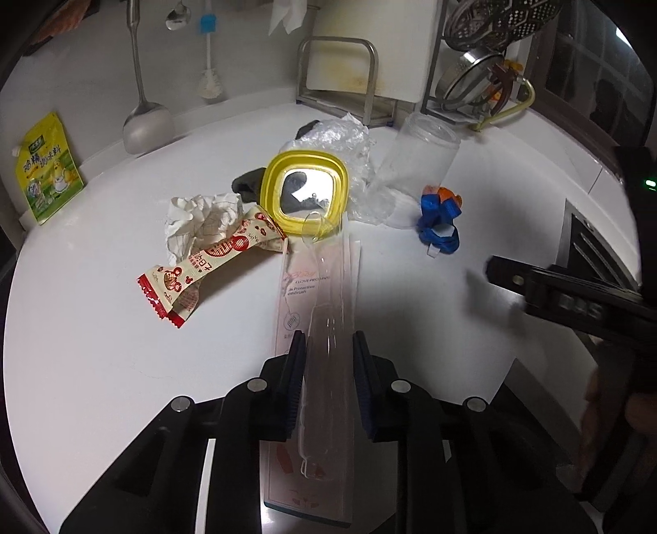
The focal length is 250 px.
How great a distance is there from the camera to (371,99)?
13.31 inches

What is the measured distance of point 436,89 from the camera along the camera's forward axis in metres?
0.339

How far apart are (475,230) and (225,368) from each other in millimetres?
271

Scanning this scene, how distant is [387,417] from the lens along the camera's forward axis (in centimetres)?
6.9

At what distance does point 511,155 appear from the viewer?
0.451 metres

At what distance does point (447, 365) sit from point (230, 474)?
0.152 metres

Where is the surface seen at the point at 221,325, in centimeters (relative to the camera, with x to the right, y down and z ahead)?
(-7.3, 3.4, 15.8)

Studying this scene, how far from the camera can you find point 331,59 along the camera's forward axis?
13.73 inches

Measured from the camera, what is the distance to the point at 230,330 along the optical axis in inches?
6.17

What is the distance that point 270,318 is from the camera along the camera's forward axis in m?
0.164

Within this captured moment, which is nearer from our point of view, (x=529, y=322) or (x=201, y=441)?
(x=201, y=441)

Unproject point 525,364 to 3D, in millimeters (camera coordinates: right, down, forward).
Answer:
(163, 74, 151)

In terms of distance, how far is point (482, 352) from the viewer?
157mm

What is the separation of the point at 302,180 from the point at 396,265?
4.33 inches

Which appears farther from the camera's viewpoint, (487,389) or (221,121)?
(221,121)

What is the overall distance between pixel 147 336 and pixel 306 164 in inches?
7.48

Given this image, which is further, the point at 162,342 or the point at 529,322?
the point at 529,322
